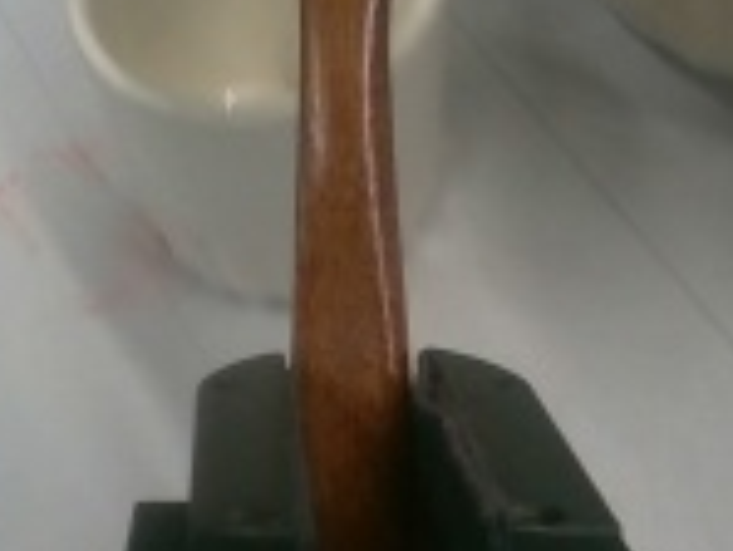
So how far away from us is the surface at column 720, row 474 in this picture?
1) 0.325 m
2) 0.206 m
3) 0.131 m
2
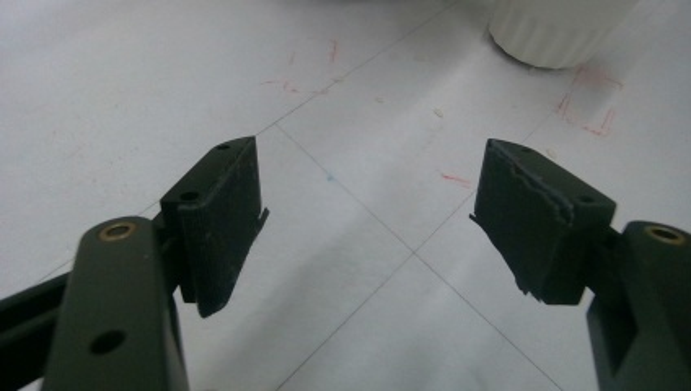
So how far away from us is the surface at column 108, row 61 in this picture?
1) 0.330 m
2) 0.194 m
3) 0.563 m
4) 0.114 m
2
